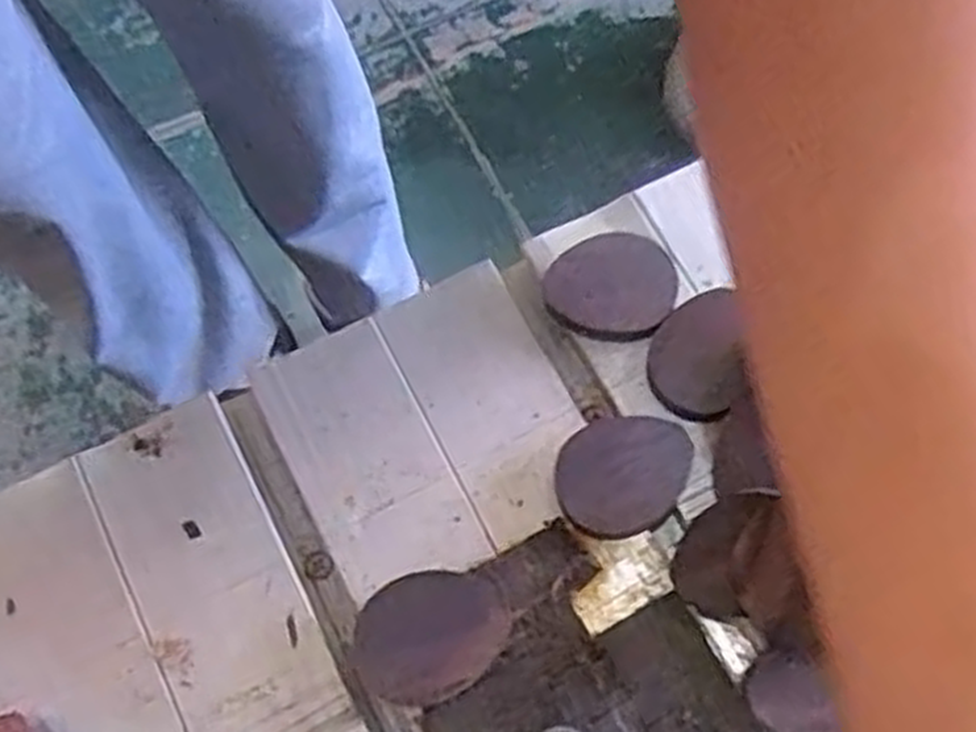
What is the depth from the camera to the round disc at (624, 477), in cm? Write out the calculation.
Opposite edges: (554, 470), (691, 470)
Real span across the view: about 4.3 cm
Span in the image = 691 - 554 = 137 px
Focal length: about 1010 px
Depth = focal length * real span / span in the image = 1010 * 4.3 / 137 = 31.7 cm
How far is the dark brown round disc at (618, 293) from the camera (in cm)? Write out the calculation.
Opposite edges: (540, 286), (678, 286)
Real span across the view: about 4.6 cm
Span in the image = 678 - 540 = 138 px
Depth = focal length * real span / span in the image = 1010 * 4.6 / 138 = 33.7 cm
